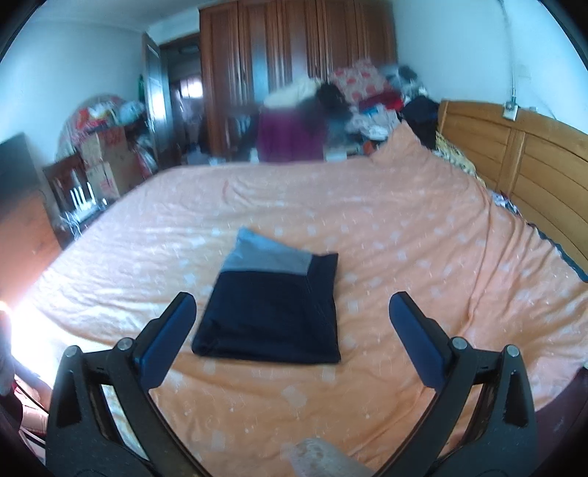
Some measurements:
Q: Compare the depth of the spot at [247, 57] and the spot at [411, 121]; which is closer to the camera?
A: The spot at [411, 121]
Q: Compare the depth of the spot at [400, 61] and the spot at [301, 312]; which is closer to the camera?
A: The spot at [301, 312]
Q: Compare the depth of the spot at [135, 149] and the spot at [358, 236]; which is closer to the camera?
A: The spot at [358, 236]
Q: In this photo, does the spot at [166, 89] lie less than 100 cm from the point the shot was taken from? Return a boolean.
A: False
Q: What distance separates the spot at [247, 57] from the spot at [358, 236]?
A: Approx. 212 cm
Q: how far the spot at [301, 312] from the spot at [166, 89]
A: Approx. 299 cm
